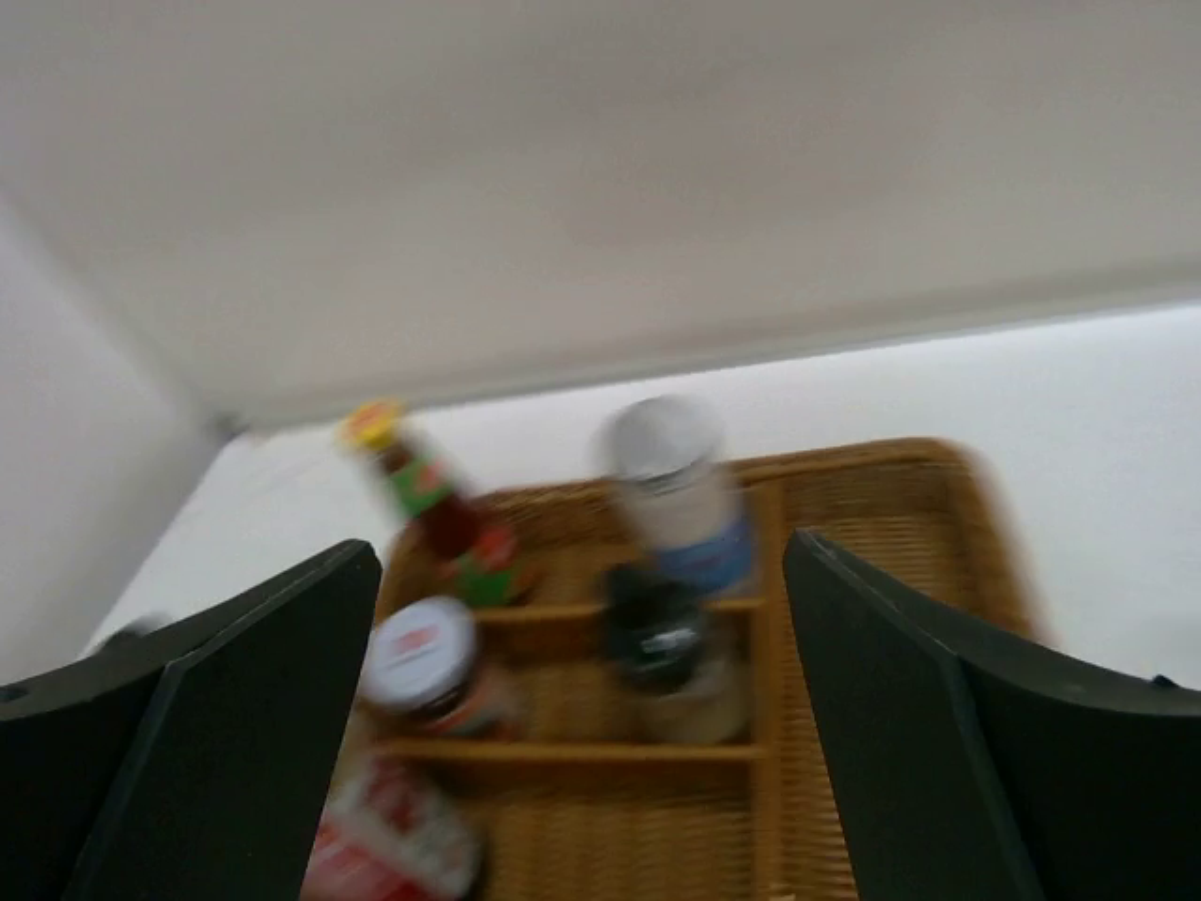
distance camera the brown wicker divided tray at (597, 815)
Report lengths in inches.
approx. 16.0 in
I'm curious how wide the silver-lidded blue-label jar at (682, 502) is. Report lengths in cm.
approx. 6.0 cm
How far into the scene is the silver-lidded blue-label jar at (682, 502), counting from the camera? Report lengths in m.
approx. 0.378 m
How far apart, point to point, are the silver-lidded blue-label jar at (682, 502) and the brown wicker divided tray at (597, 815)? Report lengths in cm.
approx. 18.3 cm
